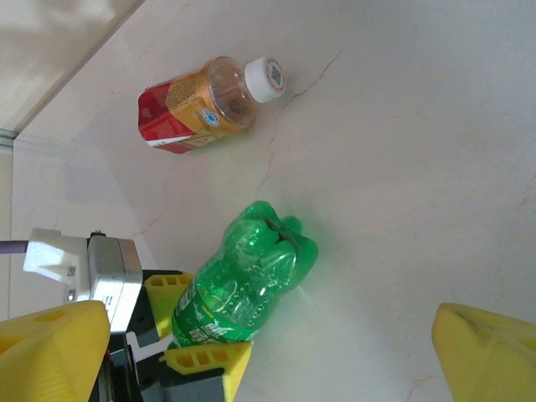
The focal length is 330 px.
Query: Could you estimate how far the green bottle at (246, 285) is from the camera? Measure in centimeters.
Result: Estimated at 20.0 cm.
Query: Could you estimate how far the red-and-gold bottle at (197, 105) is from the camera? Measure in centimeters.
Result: Estimated at 24.8 cm.
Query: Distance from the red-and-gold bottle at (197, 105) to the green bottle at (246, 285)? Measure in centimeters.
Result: Around 13.8 cm.
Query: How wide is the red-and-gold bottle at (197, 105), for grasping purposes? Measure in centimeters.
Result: Something like 5.1 cm.
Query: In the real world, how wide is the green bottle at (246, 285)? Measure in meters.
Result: roughly 0.053 m
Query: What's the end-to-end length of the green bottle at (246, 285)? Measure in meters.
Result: 0.107 m or so.
